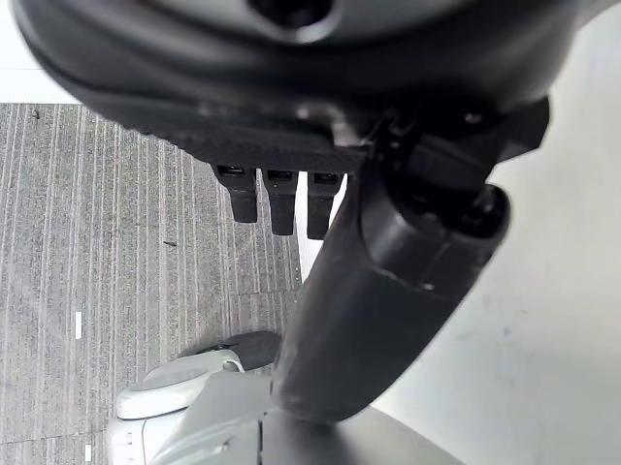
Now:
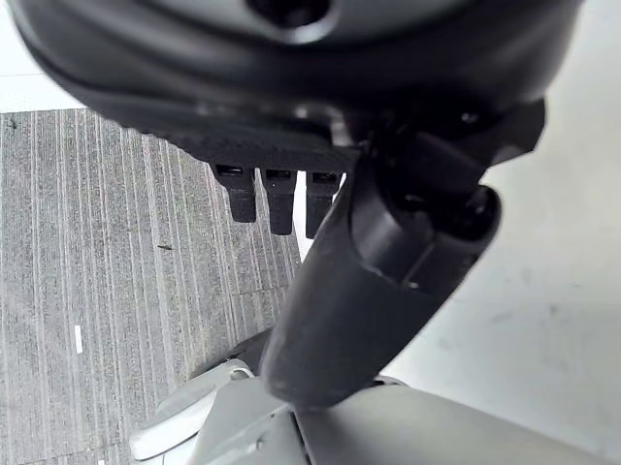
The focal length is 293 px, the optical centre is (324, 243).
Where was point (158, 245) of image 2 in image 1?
[164, 241]
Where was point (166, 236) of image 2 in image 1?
[172, 233]
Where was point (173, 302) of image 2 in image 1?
[172, 297]
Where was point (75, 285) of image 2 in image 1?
[80, 273]
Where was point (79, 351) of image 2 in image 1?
[77, 336]
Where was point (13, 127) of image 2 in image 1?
[36, 117]
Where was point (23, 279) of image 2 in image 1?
[32, 263]
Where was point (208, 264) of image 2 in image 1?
[210, 263]
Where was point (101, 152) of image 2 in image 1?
[118, 148]
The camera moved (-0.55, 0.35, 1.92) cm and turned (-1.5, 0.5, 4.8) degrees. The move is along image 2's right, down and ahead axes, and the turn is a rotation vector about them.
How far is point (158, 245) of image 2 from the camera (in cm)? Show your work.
In image 1: (164, 241)
Lens distortion: small
With the camera's turn undone = (164, 241) rotated by (1.5, -0.5, -4.8) degrees = (161, 247)
Shift in x = 161 - 158 = 3 px, too small to triangulate
Estimated depth ≈ 64.8 cm
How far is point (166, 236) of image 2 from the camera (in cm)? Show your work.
In image 1: (172, 233)
Lens distortion: small
With the camera's turn undone = (172, 233) rotated by (1.5, -0.5, -4.8) degrees = (168, 238)
Shift in x = 168 - 166 = 2 px, too small to triangulate
Estimated depth ≈ 65.6 cm
